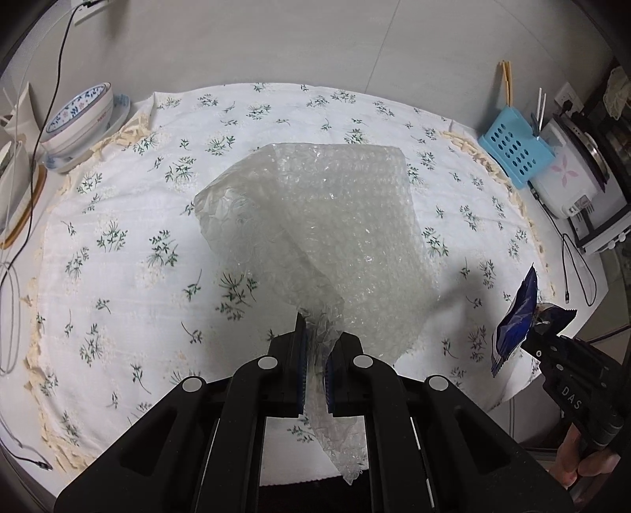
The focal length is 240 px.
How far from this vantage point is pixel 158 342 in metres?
0.178

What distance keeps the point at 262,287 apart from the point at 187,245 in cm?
8.8

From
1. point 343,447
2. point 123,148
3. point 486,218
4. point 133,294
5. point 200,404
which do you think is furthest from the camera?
point 486,218

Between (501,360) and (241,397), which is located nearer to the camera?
(241,397)

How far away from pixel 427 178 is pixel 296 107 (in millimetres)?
233

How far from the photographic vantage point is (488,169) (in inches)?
14.86

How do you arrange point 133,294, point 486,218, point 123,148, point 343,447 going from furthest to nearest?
point 486,218
point 123,148
point 133,294
point 343,447

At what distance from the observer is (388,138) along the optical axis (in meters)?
0.340

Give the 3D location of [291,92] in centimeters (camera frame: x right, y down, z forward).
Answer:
(-3.8, -29.0, 34.7)

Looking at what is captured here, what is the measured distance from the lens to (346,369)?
79mm

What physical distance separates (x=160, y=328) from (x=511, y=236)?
0.510 m

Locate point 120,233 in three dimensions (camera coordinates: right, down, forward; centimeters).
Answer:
(-21.5, -3.0, 20.8)

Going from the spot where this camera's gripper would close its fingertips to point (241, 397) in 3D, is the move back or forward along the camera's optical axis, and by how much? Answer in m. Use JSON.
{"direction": "back", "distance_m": 0.070}

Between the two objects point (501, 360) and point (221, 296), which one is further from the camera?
point (221, 296)

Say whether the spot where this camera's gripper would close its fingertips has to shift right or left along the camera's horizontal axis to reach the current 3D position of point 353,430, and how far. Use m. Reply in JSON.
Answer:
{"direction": "right", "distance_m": 0.024}

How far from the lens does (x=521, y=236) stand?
0.324 meters

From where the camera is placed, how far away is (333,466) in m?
0.160

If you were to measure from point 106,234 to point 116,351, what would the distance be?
132mm

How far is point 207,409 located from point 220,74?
46.3cm

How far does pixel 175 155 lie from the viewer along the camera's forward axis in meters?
0.259

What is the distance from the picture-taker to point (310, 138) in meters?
0.303

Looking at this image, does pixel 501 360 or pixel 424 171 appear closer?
pixel 501 360

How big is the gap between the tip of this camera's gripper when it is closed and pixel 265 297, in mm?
93

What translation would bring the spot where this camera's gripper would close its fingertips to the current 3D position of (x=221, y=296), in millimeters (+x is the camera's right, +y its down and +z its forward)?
(-82, -1, 76)

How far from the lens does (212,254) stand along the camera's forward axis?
0.722 ft

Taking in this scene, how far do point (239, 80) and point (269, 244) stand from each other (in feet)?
1.261

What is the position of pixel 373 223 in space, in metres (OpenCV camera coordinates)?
(0.039, -0.024, 0.153)
